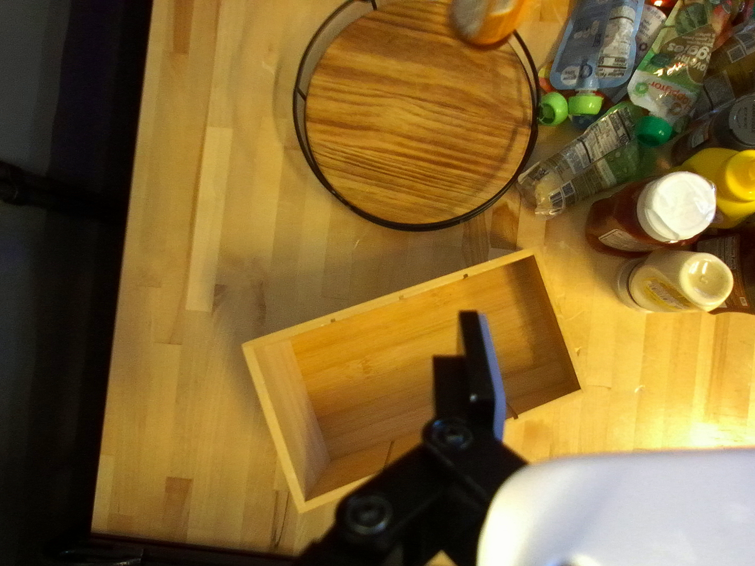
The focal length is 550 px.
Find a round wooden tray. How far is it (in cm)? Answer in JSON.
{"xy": [420, 124], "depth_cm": 55.1}
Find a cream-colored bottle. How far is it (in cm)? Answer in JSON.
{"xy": [675, 282], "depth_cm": 44.0}
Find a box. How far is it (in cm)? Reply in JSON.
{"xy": [343, 366], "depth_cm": 56.2}
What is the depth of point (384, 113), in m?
0.55
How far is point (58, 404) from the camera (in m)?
0.71
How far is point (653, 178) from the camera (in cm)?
44.2
